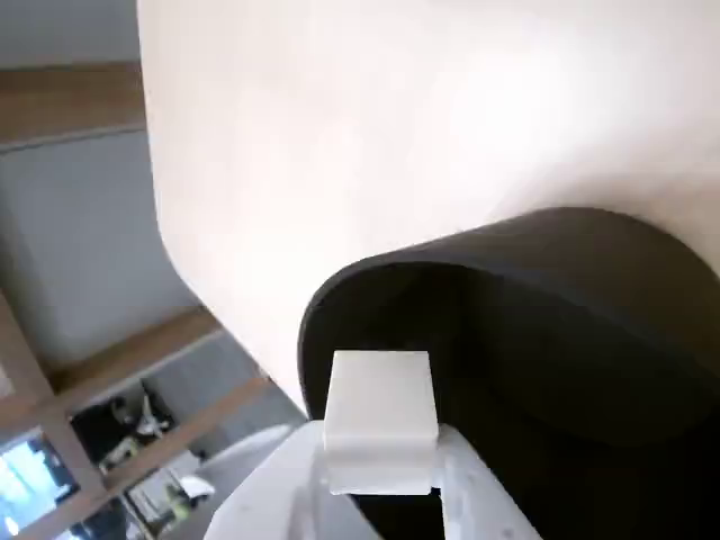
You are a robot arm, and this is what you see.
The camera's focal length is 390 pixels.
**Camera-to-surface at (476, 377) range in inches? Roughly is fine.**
8 inches

